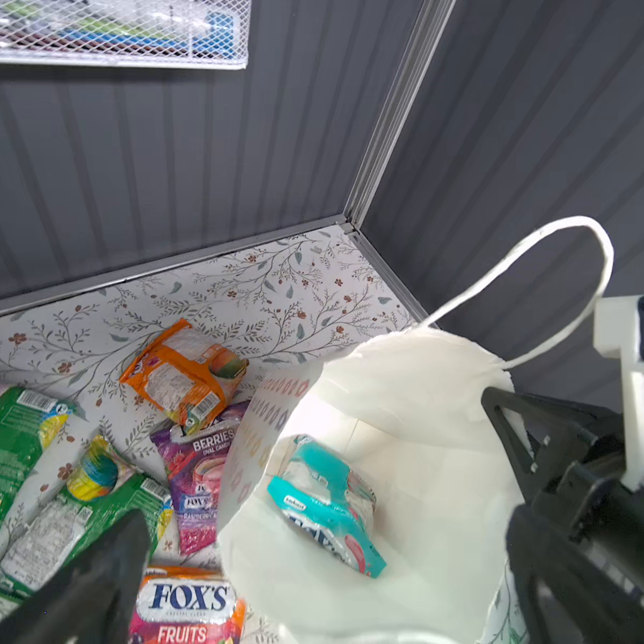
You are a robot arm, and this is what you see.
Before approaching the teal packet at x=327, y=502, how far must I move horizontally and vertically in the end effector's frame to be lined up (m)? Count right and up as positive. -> 0.003, -0.213
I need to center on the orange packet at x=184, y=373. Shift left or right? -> left
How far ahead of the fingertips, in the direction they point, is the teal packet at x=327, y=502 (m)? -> 0.178
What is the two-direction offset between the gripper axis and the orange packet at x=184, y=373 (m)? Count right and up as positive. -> -0.187, -0.189
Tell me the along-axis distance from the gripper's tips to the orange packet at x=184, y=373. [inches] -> 13.7
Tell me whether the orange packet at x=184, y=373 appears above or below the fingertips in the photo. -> above
